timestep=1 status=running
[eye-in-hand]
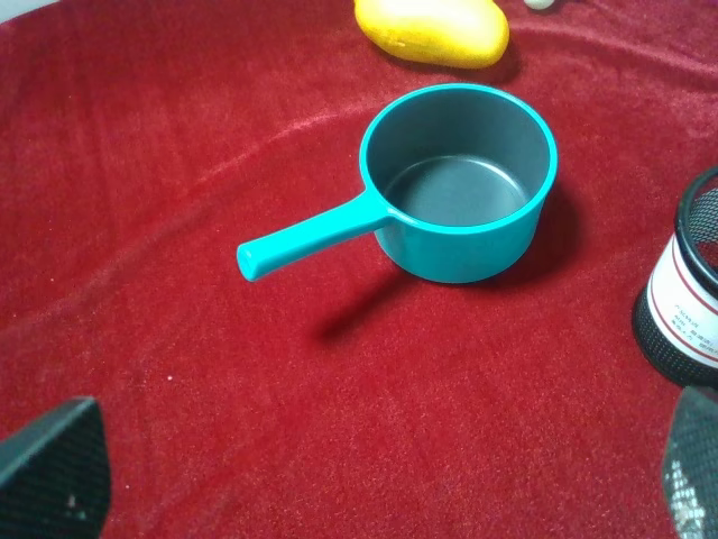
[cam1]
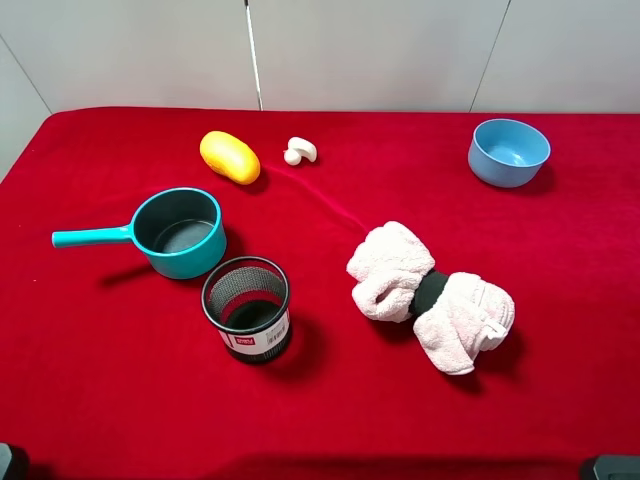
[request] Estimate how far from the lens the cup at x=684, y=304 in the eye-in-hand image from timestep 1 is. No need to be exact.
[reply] 0.34 m, roughly.
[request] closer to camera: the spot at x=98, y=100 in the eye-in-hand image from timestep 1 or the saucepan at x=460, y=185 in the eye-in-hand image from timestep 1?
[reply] Looks like the saucepan at x=460, y=185 in the eye-in-hand image from timestep 1.
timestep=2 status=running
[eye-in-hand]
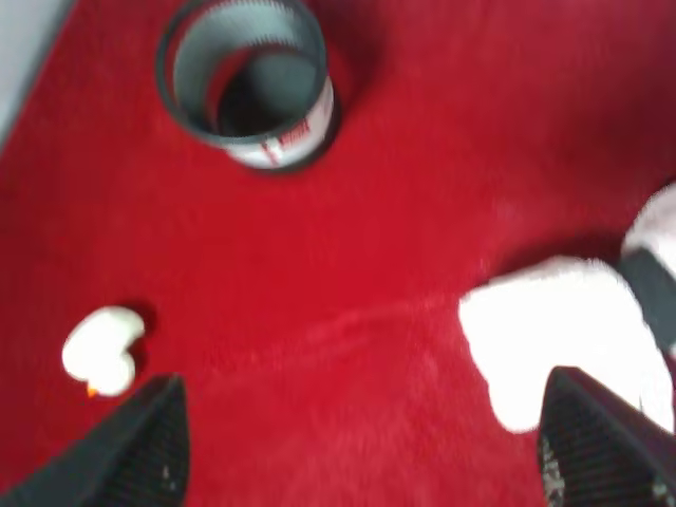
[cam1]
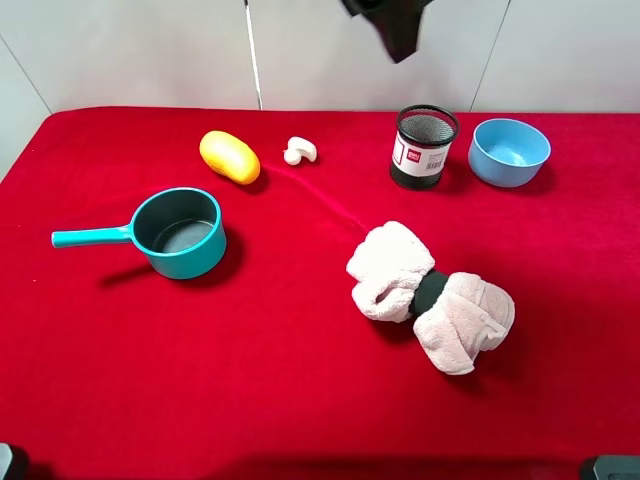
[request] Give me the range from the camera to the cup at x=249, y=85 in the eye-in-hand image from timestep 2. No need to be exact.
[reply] Around 0.41 m.
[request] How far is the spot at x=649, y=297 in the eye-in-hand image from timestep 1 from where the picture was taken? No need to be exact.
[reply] Around 0.37 m.
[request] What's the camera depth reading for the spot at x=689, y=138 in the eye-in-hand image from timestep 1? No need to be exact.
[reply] 0.47 m.
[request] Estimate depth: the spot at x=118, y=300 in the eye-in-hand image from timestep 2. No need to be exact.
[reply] Somewhere near 0.43 m.
